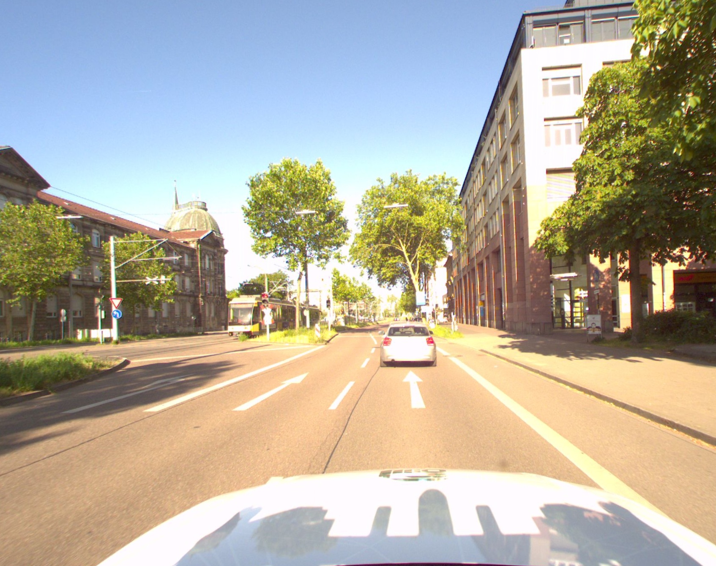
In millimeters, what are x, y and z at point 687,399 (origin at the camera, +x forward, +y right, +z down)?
(5925, 5335, 1839)

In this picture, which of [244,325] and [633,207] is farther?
[244,325]

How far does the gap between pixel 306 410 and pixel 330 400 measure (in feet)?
2.59

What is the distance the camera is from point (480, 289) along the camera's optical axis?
47.4m

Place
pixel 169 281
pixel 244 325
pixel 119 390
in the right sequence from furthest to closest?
1. pixel 169 281
2. pixel 244 325
3. pixel 119 390

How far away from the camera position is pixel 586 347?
48.5ft

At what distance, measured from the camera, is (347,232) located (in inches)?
1238

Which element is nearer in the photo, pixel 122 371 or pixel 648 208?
pixel 648 208

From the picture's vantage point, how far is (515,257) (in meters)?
29.1

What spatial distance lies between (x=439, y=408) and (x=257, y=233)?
2923 cm

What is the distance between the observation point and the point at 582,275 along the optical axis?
29.3 metres

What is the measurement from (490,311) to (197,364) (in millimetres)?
32983

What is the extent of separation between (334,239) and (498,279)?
16.7 metres

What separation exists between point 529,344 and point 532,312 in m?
7.02

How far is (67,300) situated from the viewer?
53.1 meters

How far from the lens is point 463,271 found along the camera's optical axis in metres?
62.0

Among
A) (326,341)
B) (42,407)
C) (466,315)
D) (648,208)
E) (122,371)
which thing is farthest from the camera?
(466,315)

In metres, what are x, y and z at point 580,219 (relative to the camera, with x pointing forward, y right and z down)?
(13.81, 7.91, -2.21)

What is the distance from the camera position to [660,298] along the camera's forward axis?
2336 centimetres

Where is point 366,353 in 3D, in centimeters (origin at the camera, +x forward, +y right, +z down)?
(1819, 47, 310)

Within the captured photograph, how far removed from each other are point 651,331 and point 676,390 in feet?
37.8

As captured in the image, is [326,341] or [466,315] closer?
[326,341]

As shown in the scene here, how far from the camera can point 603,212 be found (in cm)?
1256
